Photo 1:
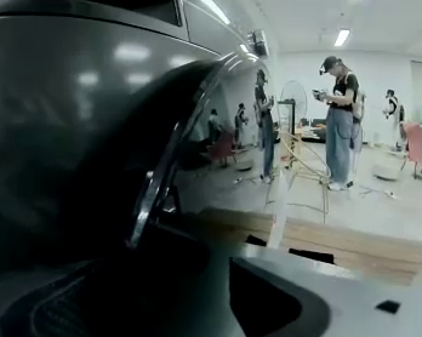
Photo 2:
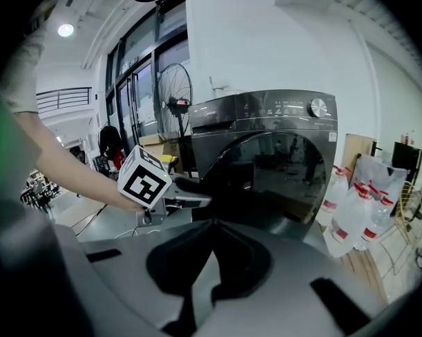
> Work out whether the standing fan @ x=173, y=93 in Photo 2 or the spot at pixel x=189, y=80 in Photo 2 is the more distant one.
The standing fan @ x=173, y=93 in Photo 2
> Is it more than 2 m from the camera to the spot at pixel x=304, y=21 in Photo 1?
Yes
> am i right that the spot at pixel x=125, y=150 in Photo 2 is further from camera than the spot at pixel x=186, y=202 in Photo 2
Yes
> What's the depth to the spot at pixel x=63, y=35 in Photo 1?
0.06 m
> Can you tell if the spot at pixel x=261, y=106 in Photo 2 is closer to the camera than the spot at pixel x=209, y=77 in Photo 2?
Yes
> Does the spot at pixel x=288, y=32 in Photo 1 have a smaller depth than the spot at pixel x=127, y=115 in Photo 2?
No
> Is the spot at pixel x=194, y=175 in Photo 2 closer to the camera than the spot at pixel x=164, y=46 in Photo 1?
No
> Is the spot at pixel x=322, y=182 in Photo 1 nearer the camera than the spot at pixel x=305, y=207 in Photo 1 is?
No
